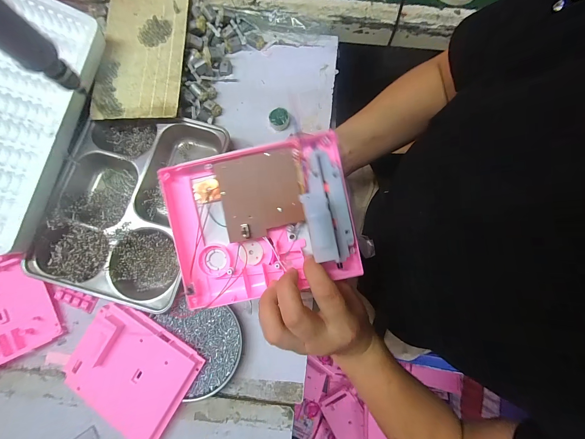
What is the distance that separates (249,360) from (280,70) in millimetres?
476

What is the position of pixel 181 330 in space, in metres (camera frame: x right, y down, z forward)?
(-0.156, 0.154, 0.353)

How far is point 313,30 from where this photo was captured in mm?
452

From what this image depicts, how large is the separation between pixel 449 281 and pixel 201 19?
1.905 ft

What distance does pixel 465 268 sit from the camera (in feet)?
1.262

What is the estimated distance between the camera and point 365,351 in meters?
0.258

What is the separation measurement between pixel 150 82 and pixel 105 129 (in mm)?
105

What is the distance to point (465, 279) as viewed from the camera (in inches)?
14.95

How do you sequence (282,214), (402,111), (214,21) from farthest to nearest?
(214,21), (402,111), (282,214)

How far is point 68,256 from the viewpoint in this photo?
35.2cm

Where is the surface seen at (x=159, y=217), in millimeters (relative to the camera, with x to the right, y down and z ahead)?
(-198, -3, 378)

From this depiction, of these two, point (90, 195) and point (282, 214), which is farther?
point (90, 195)

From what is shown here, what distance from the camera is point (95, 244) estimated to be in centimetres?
35.2

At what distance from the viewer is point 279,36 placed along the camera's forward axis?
0.456 meters

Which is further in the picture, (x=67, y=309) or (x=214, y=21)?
(x=214, y=21)

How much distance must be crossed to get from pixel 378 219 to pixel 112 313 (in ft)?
1.396

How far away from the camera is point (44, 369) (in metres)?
0.351

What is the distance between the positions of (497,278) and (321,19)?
0.510 m

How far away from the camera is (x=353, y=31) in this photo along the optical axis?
0.468m

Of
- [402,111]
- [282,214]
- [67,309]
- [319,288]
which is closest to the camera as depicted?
[319,288]

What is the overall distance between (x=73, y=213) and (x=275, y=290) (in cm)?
34.4

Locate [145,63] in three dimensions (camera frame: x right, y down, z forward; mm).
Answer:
(-231, -245, 396)

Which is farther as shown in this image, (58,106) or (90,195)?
(90,195)
